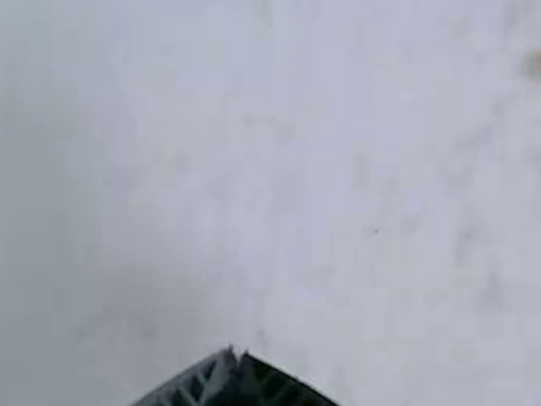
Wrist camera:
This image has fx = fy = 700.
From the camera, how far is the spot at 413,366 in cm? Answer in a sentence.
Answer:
From where the picture was taken, the spot at 413,366 is about 16.2cm away.
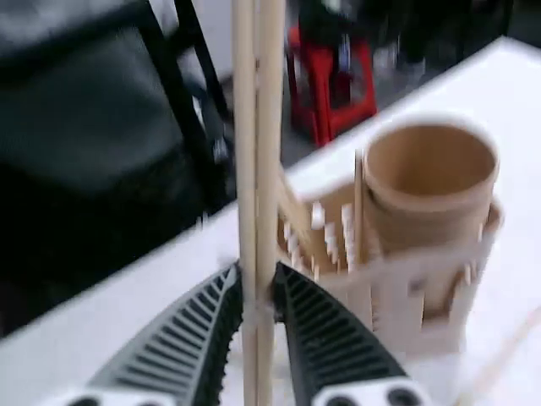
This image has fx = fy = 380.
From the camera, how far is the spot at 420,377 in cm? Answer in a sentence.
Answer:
From where the picture was taken, the spot at 420,377 is about 31.0cm away.
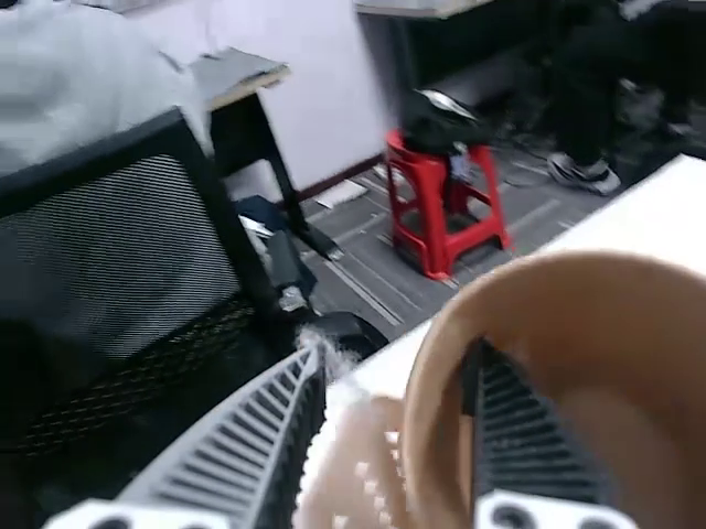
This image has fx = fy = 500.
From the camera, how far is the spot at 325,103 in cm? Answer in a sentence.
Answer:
From where the picture was taken, the spot at 325,103 is about 179.6cm away.
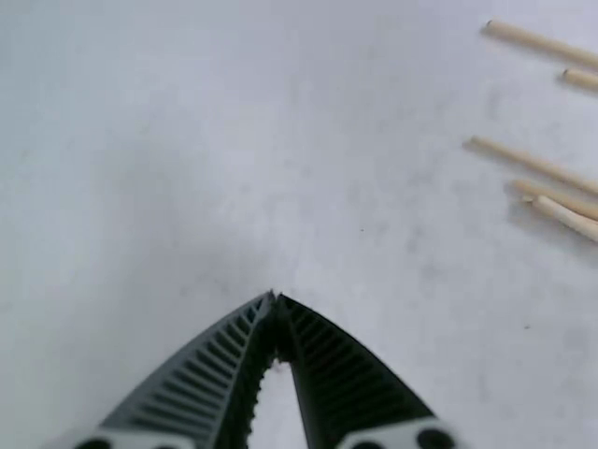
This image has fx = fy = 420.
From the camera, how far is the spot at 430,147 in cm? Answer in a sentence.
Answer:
From where the picture was taken, the spot at 430,147 is about 17.4cm away.
